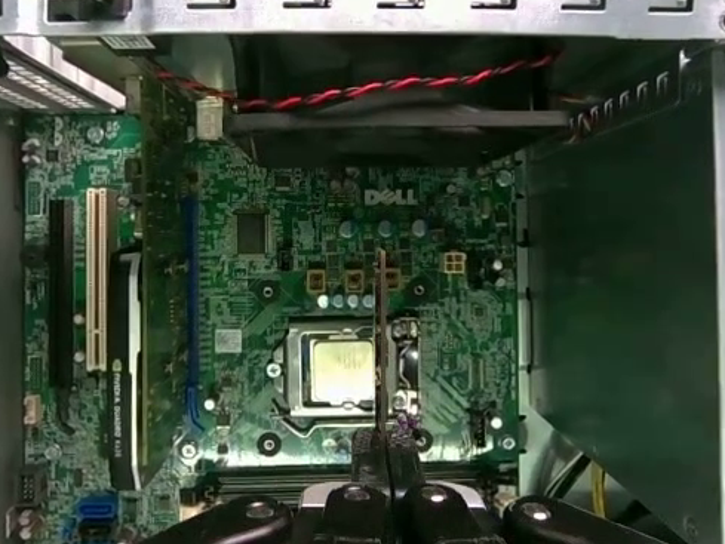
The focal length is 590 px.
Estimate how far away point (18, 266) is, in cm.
28.6
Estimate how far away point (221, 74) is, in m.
0.175
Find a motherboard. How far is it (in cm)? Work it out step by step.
Position in the image: (205, 300)
Edge pixels: (26, 326), (515, 317)
Size in the image = √((515 - 26)² + (326 - 317)²) = 489 px
Real size ≈ 24.2 cm
Distance from the camera = focal length × real size / size in the image = 590 × 24.2 / 489 = 29.2 cm
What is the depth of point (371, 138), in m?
0.188
